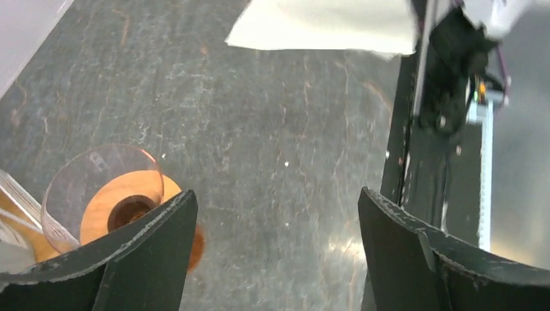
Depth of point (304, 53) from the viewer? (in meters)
0.669 meters

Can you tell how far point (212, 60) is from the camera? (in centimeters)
67.4 centimeters

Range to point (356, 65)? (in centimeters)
64.9 centimeters

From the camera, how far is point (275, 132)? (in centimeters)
59.6 centimeters

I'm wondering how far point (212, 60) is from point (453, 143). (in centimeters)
45.1 centimeters

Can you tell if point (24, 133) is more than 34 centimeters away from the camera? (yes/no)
yes

